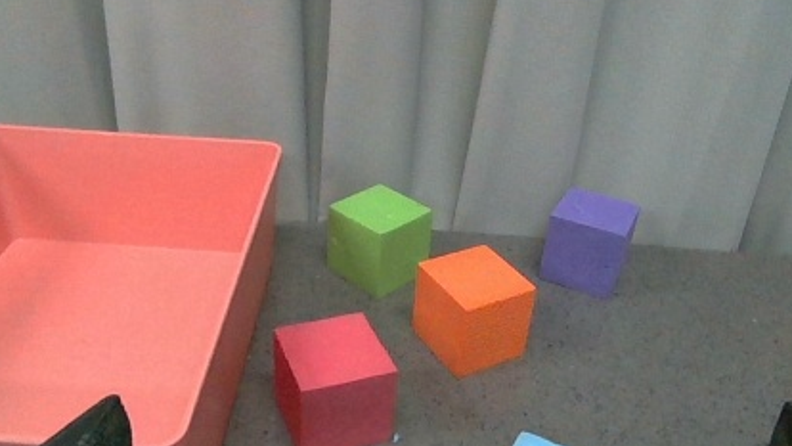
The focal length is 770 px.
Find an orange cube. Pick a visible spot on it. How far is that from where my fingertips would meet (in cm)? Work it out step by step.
Where the fingertips would meet: at (450, 426), depth ≈ 10.2 cm
Orange cube: at (475, 303), depth ≈ 50.9 cm
Forward = object depth - fingertip depth = 50.9 - 10.2 = 40.7 cm
Right of the fingertips ≈ 5.8 cm
Down from the fingertips ≈ -0.8 cm
Distance = √(forward² + right² + down²) = √(40.7² + 5.8² + (-0.8)²) = 41.1 cm
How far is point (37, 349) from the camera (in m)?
0.538
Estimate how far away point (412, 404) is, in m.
0.511
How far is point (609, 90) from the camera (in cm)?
64.3
